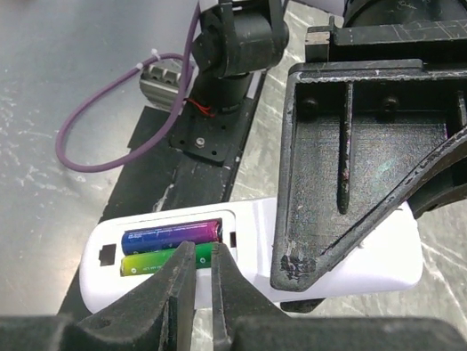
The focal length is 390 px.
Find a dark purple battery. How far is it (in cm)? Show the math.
Pixel: (150, 240)
Endpoints: (122, 243), (222, 230)
Apparent size = sqrt((222 - 122)^2 + (243 - 230)^2) = 101 px
Real size: about 4.3 cm
Distance = focal length * real size / apparent size = 390 * 4.3 / 101 = 16.6 cm
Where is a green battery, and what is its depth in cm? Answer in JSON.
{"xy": [140, 263], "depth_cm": 15.9}
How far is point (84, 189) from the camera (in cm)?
42.1
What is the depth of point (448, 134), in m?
0.14
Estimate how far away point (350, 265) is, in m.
0.14
